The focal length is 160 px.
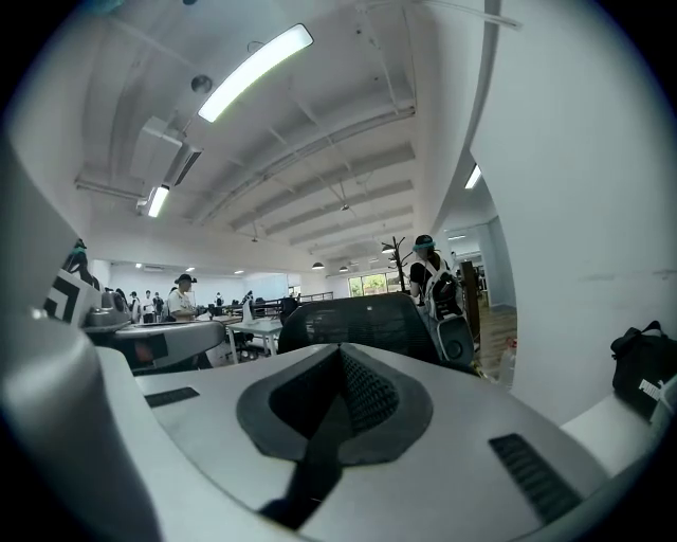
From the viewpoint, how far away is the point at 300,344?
376 millimetres

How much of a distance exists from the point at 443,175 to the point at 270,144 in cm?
265.2

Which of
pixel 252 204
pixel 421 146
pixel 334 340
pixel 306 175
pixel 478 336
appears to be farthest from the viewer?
pixel 252 204

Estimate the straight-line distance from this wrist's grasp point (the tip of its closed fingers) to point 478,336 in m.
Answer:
2.71

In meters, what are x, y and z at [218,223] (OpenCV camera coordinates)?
(-4.004, -1.406, 4.515)

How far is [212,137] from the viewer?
63.87 inches

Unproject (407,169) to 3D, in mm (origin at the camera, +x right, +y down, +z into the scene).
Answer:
(1587, -2234, 3241)

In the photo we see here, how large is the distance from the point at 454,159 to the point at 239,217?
18.167 ft

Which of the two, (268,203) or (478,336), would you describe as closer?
(478,336)

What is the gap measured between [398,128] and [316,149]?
1441 millimetres

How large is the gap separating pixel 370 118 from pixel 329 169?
159.1 cm

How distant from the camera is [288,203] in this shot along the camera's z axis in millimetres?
3955

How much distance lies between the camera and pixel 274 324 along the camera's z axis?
2.33m

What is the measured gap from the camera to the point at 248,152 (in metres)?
2.23

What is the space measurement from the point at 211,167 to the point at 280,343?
3.58 m

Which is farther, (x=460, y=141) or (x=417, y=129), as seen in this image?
(x=417, y=129)

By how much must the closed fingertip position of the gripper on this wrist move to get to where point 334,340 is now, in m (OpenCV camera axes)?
(-0.004, 0.124, 0.257)

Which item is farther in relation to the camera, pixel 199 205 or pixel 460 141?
pixel 199 205

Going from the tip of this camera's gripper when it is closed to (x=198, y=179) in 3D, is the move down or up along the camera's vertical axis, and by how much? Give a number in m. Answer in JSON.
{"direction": "up", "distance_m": 1.830}

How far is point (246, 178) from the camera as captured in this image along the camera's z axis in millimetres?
2637

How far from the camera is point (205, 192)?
9.464 ft

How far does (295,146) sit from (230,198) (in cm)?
208.8

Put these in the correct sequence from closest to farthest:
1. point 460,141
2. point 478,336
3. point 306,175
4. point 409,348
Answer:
point 409,348 → point 460,141 → point 478,336 → point 306,175

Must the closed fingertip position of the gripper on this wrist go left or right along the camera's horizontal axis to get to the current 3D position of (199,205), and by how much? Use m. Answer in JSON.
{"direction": "left", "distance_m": 3.669}

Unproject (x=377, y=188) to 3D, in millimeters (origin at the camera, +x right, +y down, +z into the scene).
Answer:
(1028, -2103, 4071)

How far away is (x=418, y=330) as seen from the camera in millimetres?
263

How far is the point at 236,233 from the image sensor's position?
484.5cm
